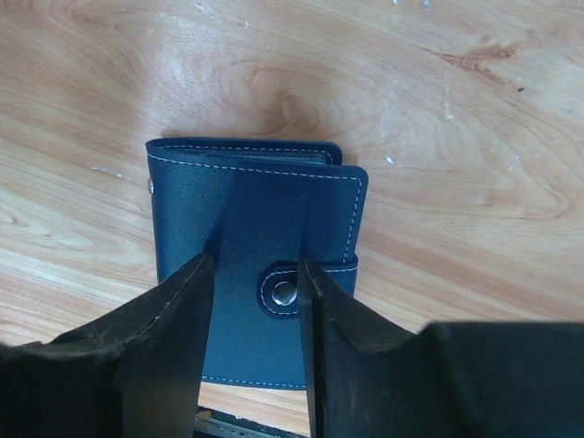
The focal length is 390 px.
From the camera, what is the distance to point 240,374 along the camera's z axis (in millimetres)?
172

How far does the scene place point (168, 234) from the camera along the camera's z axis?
146 mm

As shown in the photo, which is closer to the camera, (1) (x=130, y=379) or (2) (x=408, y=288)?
(1) (x=130, y=379)

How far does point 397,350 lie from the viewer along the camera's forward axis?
0.142 ft

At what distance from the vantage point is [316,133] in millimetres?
145

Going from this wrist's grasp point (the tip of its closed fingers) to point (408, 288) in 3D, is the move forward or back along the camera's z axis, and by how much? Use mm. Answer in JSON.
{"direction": "forward", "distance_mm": 25}

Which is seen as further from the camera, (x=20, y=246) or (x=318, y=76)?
(x=20, y=246)

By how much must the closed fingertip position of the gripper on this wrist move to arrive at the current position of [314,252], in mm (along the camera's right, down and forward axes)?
(23, -5, 1)

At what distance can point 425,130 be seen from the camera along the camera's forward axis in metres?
0.144

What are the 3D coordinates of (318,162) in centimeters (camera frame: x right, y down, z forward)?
(1.0, -2.1, 14.5)

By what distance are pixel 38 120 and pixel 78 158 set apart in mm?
20

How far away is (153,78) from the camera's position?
5.41 inches

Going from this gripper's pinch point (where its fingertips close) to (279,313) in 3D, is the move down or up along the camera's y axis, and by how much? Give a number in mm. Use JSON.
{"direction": "down", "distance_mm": 21}

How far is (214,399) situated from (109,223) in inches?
4.39

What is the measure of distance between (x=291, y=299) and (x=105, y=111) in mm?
102

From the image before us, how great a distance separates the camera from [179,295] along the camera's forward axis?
4.04 inches

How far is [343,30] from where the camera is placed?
130mm

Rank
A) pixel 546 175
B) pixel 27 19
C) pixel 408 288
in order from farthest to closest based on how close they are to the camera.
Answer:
pixel 408 288, pixel 546 175, pixel 27 19

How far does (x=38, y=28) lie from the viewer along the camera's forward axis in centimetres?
13.1

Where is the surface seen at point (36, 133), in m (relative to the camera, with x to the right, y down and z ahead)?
(-0.101, -0.034, 0.147)

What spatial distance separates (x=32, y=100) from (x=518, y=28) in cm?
17.3

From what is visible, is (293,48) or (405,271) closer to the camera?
(293,48)

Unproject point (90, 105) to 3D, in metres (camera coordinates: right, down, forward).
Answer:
(-0.076, -0.043, 0.142)

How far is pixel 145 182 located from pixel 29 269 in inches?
3.01

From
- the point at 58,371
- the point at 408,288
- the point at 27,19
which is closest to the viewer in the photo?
the point at 58,371

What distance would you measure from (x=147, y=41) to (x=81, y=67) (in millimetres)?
27

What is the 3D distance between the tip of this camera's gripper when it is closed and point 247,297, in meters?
0.017
